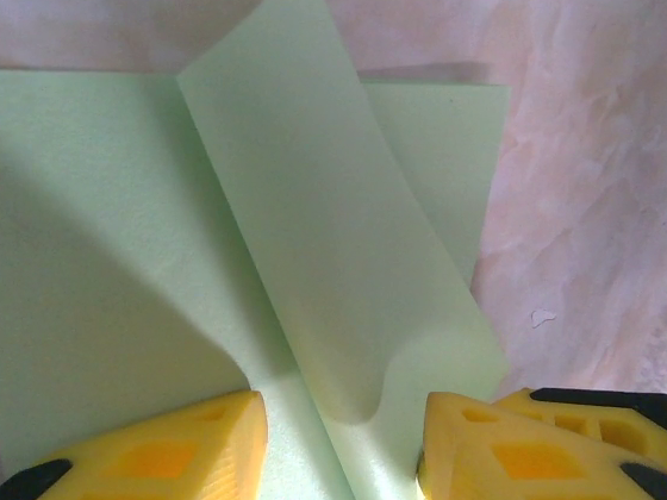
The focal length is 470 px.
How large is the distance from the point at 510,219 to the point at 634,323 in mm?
136

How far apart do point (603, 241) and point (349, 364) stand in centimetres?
11.4

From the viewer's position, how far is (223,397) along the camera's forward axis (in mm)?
87

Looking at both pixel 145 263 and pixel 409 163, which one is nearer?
pixel 145 263

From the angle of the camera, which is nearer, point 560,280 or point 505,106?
point 505,106

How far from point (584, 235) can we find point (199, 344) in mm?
130

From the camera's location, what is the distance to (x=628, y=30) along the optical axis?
0.128 metres

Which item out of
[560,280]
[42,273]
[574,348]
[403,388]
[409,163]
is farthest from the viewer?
[574,348]

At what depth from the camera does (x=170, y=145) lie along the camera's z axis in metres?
0.067

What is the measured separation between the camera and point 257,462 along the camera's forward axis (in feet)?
0.300

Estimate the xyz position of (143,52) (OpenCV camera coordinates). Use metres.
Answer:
(-0.025, -0.026, 0.061)

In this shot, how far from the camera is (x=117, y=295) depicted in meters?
0.070

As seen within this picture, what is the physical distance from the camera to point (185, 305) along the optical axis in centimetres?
7.7

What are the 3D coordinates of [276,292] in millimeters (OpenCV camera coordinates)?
(-10, 8, 86)

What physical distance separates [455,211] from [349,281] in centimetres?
3.3

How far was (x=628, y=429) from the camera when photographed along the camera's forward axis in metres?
0.121

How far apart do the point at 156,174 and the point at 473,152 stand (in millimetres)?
71

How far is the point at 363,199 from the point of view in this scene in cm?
9.1

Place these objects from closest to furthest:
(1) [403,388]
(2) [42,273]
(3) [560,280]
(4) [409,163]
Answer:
(2) [42,273]
(4) [409,163]
(1) [403,388]
(3) [560,280]

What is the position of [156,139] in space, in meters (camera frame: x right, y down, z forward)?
(-0.025, -0.015, 0.065)

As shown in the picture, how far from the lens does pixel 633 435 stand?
120mm

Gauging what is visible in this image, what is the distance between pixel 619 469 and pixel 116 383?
0.074m

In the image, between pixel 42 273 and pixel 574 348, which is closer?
pixel 42 273
